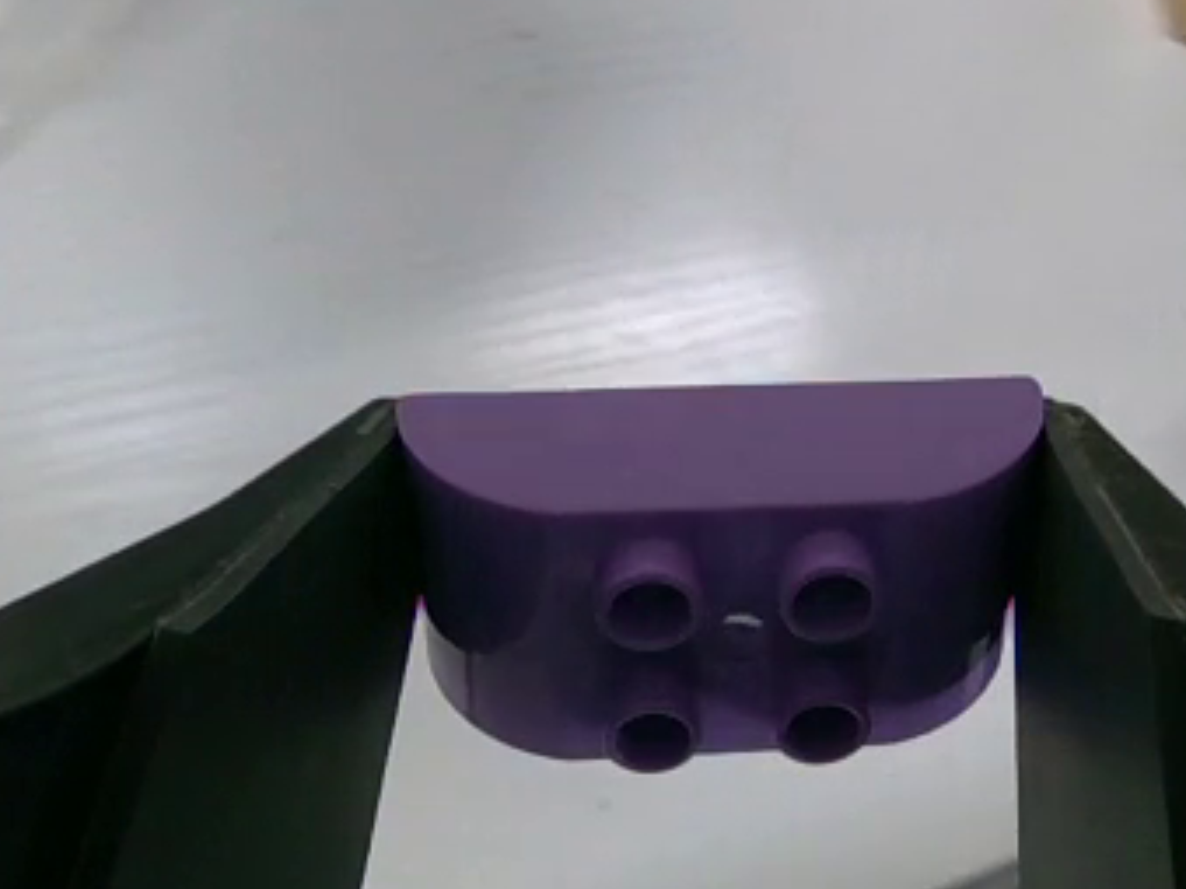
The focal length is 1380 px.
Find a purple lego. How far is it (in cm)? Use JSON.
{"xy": [669, 572], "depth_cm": 11.6}
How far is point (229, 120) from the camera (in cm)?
26.9
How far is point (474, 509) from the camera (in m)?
0.121
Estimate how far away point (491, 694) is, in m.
0.129
